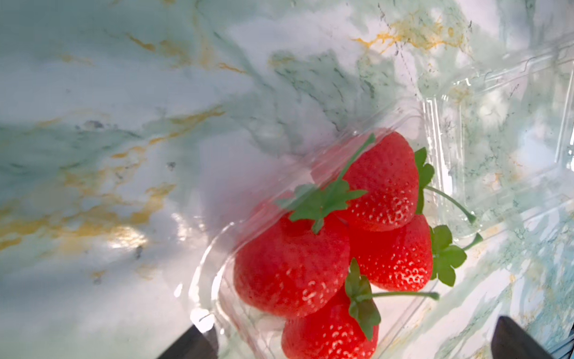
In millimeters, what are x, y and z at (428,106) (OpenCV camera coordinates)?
(78, -38, 160)

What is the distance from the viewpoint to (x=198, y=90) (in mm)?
109

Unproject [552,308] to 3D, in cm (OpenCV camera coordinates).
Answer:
(39.4, 18.2, 41.3)

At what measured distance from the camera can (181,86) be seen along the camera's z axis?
0.350 feet

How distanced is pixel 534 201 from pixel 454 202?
0.143 m

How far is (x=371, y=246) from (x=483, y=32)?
0.444 ft

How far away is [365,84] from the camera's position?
0.448ft

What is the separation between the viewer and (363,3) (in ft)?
0.404

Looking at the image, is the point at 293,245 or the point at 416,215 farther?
the point at 416,215

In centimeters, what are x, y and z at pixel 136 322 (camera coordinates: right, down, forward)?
(-5.1, 4.6, 12.8)

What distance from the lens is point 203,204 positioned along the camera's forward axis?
0.123 meters

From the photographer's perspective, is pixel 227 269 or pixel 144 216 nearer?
pixel 144 216

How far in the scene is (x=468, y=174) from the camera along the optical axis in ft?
0.652

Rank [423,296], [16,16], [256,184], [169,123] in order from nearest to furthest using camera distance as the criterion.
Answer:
[16,16], [169,123], [256,184], [423,296]

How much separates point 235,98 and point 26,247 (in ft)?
0.231

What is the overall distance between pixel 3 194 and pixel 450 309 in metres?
0.273

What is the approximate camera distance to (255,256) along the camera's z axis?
0.118m

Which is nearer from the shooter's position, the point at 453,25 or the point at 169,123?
the point at 169,123

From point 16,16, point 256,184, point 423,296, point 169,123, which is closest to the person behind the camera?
point 16,16

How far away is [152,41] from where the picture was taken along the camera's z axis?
0.099 meters

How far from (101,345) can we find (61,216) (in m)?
0.047

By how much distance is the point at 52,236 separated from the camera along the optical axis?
0.107 m

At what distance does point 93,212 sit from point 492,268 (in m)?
0.300
